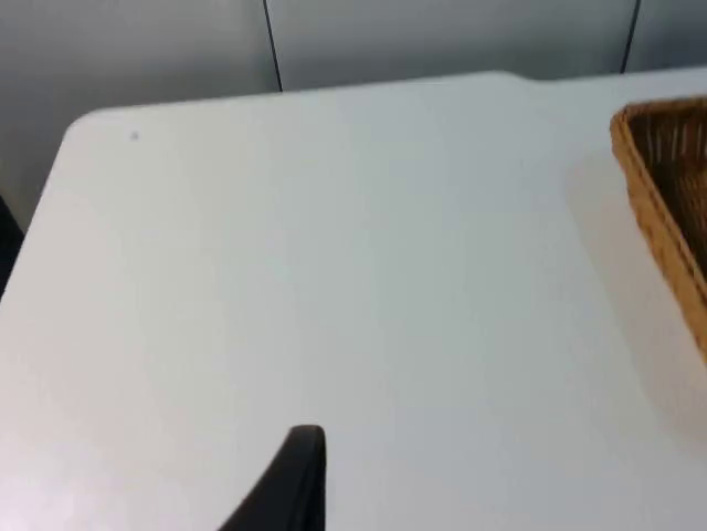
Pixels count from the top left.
For this photo, is pixel (96, 365) or pixel (389, 217) closer to the camera? -> pixel (96, 365)
For this photo, is pixel (276, 28) or pixel (577, 351) closer to the camera? -> pixel (577, 351)
For this photo, is pixel (264, 62) or pixel (582, 158) closer to the camera? -> pixel (582, 158)
